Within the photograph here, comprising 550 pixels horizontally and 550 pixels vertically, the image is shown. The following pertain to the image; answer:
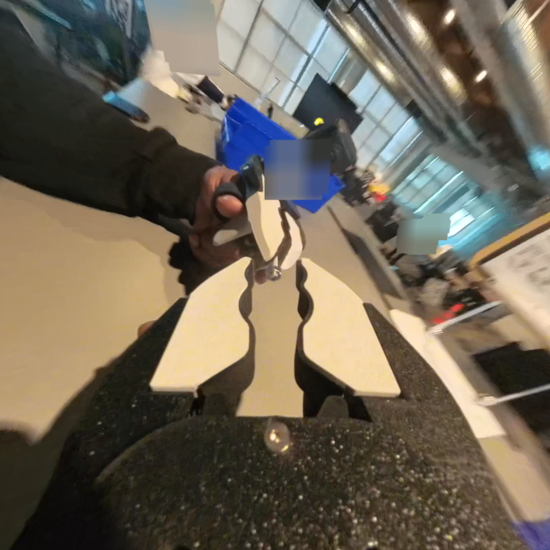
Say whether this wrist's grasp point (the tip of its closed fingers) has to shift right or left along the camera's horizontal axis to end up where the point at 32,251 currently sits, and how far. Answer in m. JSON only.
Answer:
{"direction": "left", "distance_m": 0.190}

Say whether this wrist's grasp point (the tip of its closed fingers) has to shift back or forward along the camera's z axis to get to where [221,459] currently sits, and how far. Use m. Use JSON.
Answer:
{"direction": "back", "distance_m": 0.098}

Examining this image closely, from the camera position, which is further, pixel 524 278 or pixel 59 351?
pixel 524 278

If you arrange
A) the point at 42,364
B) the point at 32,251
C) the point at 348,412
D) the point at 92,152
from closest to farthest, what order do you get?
the point at 348,412 → the point at 42,364 → the point at 32,251 → the point at 92,152

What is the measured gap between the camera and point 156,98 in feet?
1.804

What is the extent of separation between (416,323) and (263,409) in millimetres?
443

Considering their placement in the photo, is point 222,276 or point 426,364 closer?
point 426,364

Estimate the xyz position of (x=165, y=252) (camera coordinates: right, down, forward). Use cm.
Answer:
(-12.1, -2.5, 25.5)

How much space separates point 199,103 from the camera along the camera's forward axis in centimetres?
158.7

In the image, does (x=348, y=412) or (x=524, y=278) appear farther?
(x=524, y=278)

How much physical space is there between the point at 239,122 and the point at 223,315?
2.249ft

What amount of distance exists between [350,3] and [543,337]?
5791mm

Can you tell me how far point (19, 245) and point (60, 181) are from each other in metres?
0.076

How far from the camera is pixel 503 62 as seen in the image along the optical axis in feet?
7.378

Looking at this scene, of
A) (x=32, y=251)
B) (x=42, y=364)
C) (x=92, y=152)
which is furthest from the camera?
(x=92, y=152)

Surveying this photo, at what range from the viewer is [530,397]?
182.4 centimetres

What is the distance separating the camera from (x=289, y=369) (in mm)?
242

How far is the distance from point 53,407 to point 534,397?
9.521 ft

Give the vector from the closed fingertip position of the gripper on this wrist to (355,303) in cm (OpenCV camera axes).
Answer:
(3.2, 2.2, -5.1)

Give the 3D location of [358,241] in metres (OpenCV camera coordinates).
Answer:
(0.256, -0.103, 0.705)

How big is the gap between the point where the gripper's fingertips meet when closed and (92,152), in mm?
211

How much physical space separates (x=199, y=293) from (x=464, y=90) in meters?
6.603

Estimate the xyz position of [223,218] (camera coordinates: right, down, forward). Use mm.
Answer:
(-46, -50, 206)

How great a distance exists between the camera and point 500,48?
2.133 metres

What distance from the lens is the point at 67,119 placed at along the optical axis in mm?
206

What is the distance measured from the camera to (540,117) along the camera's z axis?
260.7 cm

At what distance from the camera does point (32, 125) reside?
0.197 metres
